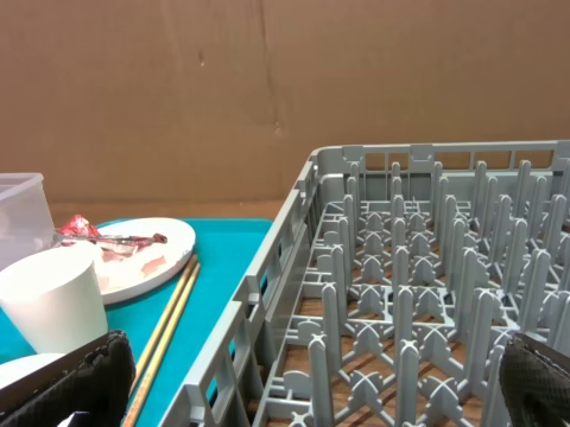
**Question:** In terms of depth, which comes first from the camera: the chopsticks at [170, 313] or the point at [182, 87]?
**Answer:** The chopsticks at [170, 313]

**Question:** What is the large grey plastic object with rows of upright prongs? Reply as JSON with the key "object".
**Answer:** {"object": "dish rack"}

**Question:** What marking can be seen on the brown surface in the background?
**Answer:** It has a faint vertical streak or crease running down from the top.

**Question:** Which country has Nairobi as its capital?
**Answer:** Nairobi is the capital of Kenya.

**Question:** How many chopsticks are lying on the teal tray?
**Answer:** Two chopsticks

